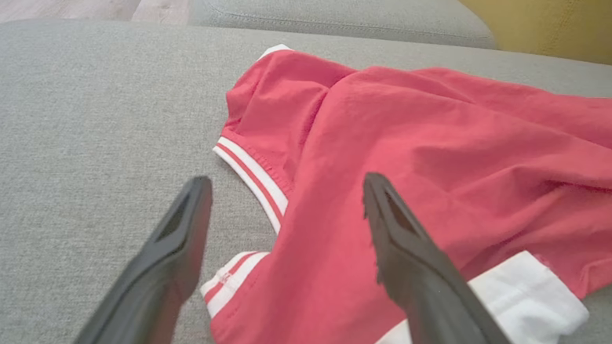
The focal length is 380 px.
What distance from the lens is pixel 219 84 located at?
316 millimetres

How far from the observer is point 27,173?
0.215m

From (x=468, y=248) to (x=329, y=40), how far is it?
0.318 m

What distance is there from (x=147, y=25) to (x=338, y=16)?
0.321 metres

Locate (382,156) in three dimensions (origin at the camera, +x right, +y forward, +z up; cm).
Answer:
(4.4, 22.3, 0.9)

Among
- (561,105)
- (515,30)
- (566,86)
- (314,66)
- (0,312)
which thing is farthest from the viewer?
(515,30)

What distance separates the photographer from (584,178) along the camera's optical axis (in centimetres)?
23.8

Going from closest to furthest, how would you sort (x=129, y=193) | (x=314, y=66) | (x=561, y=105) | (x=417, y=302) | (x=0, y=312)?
(x=417, y=302) → (x=0, y=312) → (x=129, y=193) → (x=314, y=66) → (x=561, y=105)

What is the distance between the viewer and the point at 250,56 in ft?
1.214

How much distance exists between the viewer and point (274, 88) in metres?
0.254

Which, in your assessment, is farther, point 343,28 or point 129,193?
point 343,28

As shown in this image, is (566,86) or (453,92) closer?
(453,92)

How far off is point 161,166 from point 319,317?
134 millimetres

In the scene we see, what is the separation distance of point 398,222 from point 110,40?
38.2cm

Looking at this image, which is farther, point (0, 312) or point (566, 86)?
point (566, 86)

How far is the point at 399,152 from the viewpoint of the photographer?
0.222 metres

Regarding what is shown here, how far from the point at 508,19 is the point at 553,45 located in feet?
0.326

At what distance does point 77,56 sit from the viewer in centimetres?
33.2

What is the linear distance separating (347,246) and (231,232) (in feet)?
0.208

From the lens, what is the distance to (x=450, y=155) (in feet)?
0.746

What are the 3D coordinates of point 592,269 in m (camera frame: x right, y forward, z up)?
(0.158, 0.218, -0.054)

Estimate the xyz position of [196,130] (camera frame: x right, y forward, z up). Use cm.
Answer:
(-7.7, 26.4, 2.9)

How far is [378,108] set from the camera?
235 millimetres
